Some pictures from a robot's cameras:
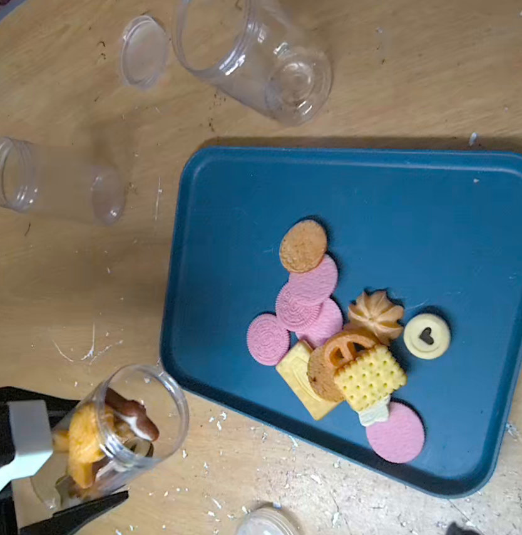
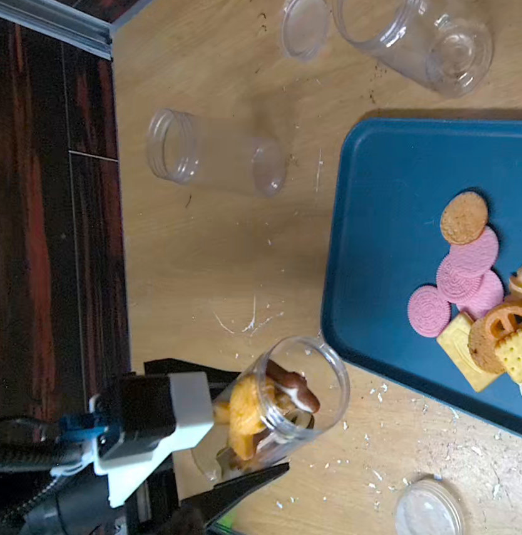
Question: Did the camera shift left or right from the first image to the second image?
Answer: left

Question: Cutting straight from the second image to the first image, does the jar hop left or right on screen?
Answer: left

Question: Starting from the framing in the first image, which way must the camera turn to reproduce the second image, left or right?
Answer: left

